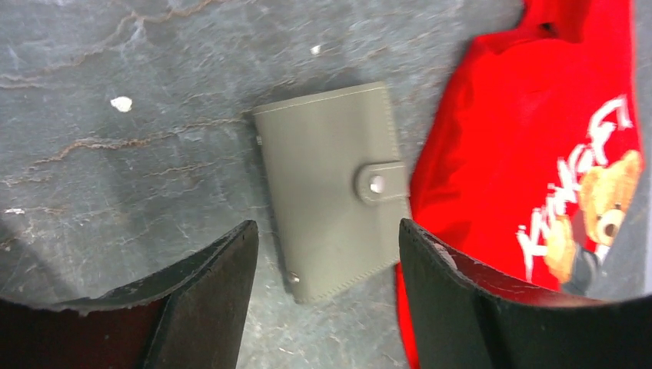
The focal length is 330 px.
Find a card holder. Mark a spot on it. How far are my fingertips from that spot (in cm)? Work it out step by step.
Where the fingertips would meet: at (326, 227), depth ~ 14.9 cm
Card holder: at (336, 169), depth ~ 16.9 cm
Ahead = object depth - fingertip depth = 16.9 - 14.9 = 2.0 cm
Right of the fingertips ~ 0.5 cm
Down from the fingertips ~ -2.7 cm
Total distance = sqrt(ahead**2 + right**2 + down**2) = sqrt(2.0**2 + 0.5**2 + (-2.7)**2) = 3.4 cm
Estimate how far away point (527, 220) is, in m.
0.29
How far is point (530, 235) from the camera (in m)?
0.30
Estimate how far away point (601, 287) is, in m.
0.42
